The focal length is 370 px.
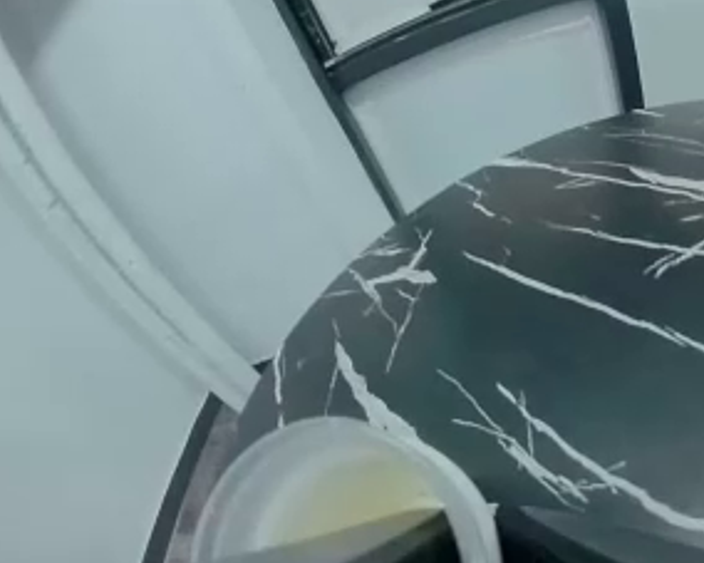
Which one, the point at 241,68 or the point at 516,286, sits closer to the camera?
the point at 516,286

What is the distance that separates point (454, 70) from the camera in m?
1.110

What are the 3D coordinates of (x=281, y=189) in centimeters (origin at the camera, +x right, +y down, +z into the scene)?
(-21.7, -27.4, 117.4)

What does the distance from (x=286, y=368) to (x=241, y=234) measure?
40.61 inches

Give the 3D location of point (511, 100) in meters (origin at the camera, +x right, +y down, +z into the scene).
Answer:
(0.488, -0.614, 1.110)

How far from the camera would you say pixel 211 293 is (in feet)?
4.963

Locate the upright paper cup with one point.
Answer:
(323, 492)

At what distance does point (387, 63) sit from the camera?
1134 mm

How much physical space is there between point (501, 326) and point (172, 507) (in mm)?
1692

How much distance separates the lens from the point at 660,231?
8.33 inches

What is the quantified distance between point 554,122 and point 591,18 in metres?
0.362

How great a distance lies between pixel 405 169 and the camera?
1.360m

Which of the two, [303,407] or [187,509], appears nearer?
[303,407]

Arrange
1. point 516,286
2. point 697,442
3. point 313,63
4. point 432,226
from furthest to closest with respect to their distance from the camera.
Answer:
point 313,63, point 432,226, point 516,286, point 697,442

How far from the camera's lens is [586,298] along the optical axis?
211 millimetres

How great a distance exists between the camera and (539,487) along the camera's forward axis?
0.145 metres

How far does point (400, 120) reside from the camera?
125.6cm

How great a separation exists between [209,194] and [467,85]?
88.6 cm
